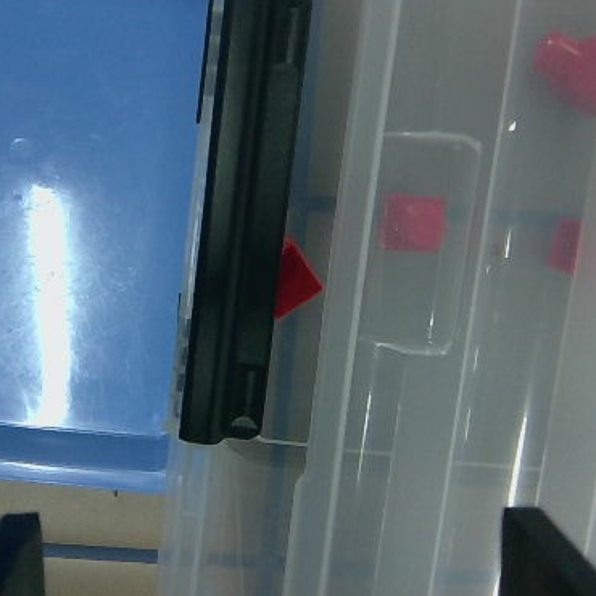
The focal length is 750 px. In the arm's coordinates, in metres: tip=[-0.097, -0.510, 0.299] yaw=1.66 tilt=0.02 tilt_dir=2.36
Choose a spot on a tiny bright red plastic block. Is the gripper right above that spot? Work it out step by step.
Tiny bright red plastic block: at (572, 68)
Where the gripper would land: (238, 374)
Gap right in the picture: about 0.204 m
Gap up in the picture: about 0.134 m
Picture right, in the arm's axes = (cos(yaw), sin(yaw)) = (cos(1.66), sin(1.66)) = (-0.089, 0.996)
Picture up, in the arm's axes = (-sin(yaw), cos(yaw)) = (-0.996, -0.089)
Move = gap right * picture right + gap up * picture up = 0.204 * (-0.089, 0.996) + 0.134 * (-0.996, -0.089) = (-0.152, 0.191) m
Goal = tip + move = (-0.097, -0.510) + (-0.152, 0.191) = (-0.249, -0.319) m
Length of the move = sqrt((-0.152)^2 + 0.191^2) = 0.244 m
Lined up (within 0.02 m)? 0.244 >= 0.02, so no
